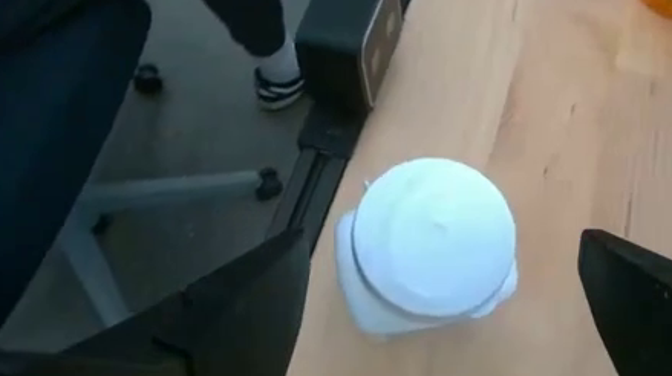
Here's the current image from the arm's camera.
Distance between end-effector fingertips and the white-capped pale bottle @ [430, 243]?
4 mm

